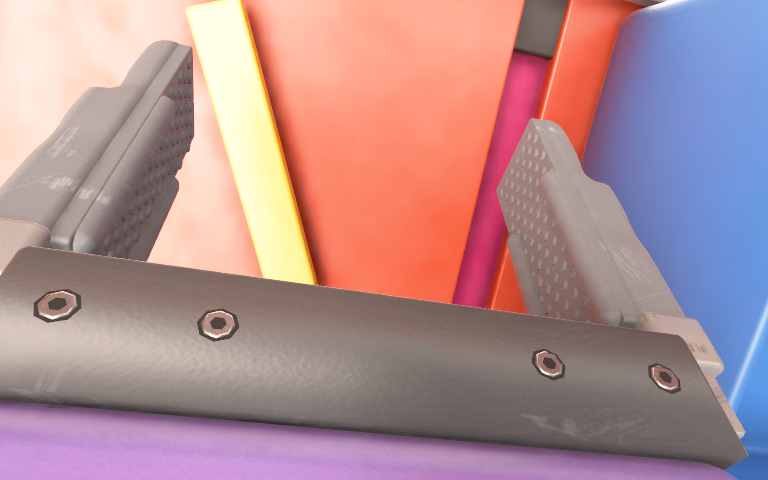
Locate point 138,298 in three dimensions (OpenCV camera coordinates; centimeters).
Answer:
(-3.0, 0.7, 6.1)

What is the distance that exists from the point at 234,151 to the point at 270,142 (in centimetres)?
1.5

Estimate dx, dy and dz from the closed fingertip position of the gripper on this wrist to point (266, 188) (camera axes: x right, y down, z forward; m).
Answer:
(-0.044, 0.012, 0.067)

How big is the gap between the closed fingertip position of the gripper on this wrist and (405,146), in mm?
86

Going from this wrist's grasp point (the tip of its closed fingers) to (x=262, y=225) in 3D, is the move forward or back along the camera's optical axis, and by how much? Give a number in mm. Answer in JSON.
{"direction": "forward", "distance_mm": 70}

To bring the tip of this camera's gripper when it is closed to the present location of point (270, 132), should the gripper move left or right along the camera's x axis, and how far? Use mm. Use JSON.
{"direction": "left", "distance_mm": 41}

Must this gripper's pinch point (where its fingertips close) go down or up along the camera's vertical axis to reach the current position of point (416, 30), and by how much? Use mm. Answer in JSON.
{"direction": "up", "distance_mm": 58}

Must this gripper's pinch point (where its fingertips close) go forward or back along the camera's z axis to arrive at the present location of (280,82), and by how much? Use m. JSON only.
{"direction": "forward", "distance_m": 0.070}

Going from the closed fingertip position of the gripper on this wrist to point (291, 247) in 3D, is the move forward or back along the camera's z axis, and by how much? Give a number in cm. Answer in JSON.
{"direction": "forward", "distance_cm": 7.4}

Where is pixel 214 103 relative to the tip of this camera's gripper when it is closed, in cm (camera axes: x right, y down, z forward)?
(-6.2, -2.2, 5.5)

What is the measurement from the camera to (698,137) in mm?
171

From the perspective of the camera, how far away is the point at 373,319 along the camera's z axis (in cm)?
6.7

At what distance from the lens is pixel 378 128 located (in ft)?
0.75

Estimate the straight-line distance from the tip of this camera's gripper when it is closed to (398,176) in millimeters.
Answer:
88

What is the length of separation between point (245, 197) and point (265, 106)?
39 mm

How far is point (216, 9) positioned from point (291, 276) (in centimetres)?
11.3

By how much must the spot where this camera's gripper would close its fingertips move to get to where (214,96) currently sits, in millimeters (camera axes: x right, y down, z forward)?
(-62, -24, 55)

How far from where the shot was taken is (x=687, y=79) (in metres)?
0.18

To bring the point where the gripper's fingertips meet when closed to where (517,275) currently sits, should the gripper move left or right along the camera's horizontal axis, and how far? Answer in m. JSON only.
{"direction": "right", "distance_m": 0.042}

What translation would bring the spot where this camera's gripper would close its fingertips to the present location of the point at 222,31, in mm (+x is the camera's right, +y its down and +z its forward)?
(-57, -48, 49)
